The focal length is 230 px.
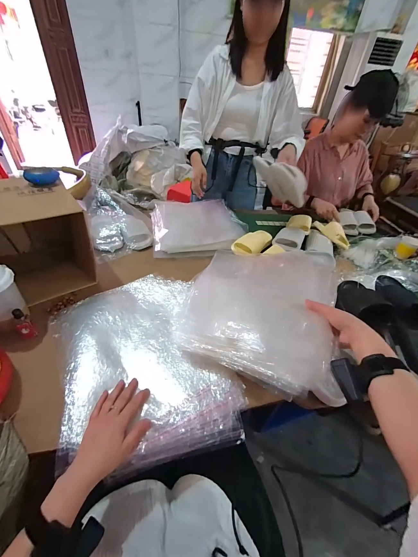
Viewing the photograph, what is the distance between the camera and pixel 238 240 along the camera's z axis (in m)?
0.941

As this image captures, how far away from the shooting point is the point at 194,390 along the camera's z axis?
0.501 m

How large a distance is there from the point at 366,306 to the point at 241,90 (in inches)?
40.29

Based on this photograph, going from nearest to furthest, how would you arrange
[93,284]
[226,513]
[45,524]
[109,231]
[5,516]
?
[45,524] < [5,516] < [226,513] < [93,284] < [109,231]

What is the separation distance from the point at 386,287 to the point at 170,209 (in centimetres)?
89.7

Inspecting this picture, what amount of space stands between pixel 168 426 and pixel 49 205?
1.932 ft

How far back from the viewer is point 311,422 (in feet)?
3.640

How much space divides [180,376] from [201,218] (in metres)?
0.726

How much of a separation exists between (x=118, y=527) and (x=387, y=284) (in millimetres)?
839

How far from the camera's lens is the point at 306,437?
1086 millimetres

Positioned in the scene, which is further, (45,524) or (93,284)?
(93,284)

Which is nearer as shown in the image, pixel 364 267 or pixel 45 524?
pixel 45 524

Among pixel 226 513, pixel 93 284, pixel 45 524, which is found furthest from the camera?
pixel 93 284

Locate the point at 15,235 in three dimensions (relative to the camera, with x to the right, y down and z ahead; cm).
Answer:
(-62.9, -13.9, 75.8)

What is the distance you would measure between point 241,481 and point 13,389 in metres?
0.531

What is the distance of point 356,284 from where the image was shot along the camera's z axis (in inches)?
27.68

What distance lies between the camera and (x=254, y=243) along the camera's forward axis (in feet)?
3.042

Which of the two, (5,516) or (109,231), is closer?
(5,516)

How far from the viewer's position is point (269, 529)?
48.2 centimetres

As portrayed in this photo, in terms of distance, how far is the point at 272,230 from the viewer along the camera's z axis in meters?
1.108

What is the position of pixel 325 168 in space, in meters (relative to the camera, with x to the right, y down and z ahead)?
(0.661, -0.625, 1.319)

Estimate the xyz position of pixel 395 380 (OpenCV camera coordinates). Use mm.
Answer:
(277, 152, 347)

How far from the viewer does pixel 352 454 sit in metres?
0.983
